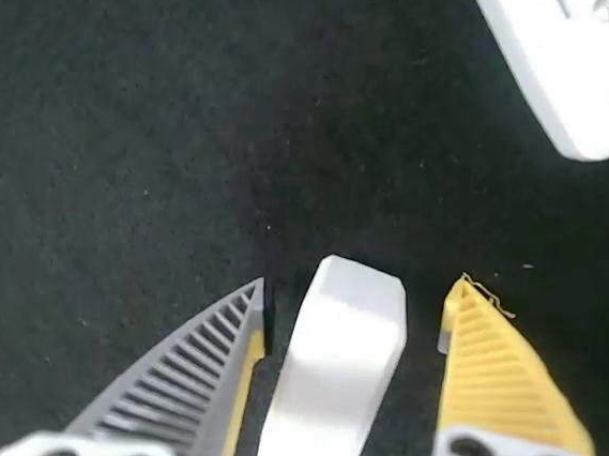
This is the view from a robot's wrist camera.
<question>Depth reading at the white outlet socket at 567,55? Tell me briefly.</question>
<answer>It's roughly 111 mm from the lens.</answer>
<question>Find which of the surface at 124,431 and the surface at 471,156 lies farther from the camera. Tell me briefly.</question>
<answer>That's the surface at 471,156.</answer>
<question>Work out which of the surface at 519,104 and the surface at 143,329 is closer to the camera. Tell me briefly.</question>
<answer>That would be the surface at 519,104.</answer>
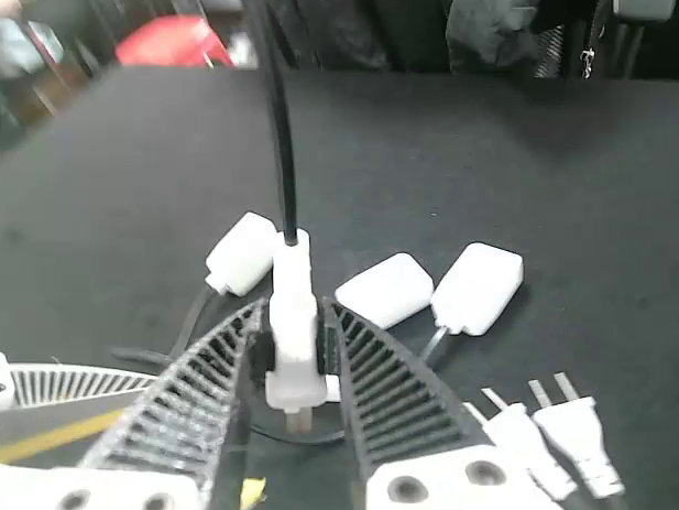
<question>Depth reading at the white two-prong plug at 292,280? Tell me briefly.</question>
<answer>It's roughly 131 mm from the lens.</answer>
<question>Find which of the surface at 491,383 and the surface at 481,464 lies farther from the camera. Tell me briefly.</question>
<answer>That's the surface at 491,383.</answer>
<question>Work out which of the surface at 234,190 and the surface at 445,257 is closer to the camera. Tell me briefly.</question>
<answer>That would be the surface at 445,257.</answer>
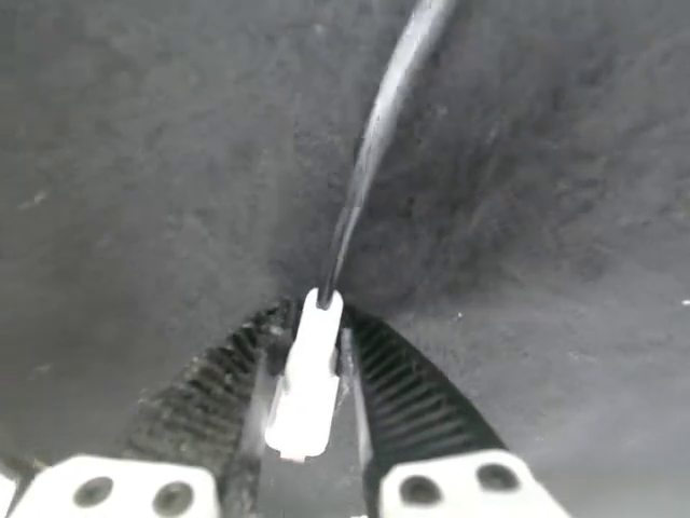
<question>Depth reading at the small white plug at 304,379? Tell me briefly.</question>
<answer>It's roughly 115 mm from the lens.</answer>
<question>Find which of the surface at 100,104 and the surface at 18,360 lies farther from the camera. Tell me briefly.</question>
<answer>That's the surface at 18,360.</answer>
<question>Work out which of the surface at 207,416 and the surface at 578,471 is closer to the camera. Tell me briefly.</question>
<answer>That would be the surface at 207,416.</answer>
